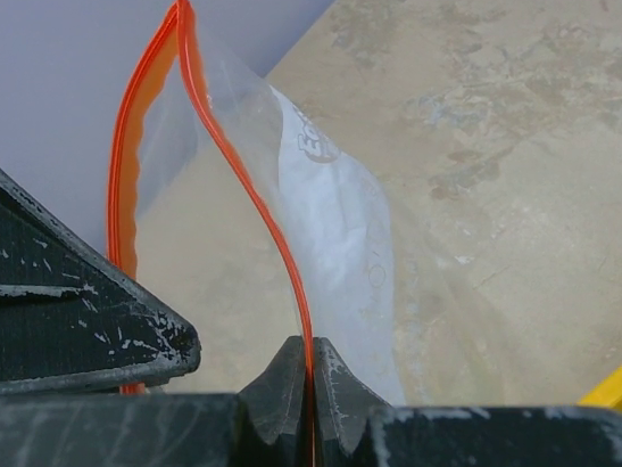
Q: I need to know: is the spot at <461, 164> nearer the camera than the spot at <611, 237> is? Write 1 for yes and 0 for no.
A: 0
Q: Need to know if the spot at <129, 74> is further from the camera than the spot at <580, 104>. Write 1 for yes and 0 for no.
A: 1
Q: How far apart, point to point, are the spot at <129, 74> and the spot at <611, 237> (centimeters)? Just the number.
A: 46.4
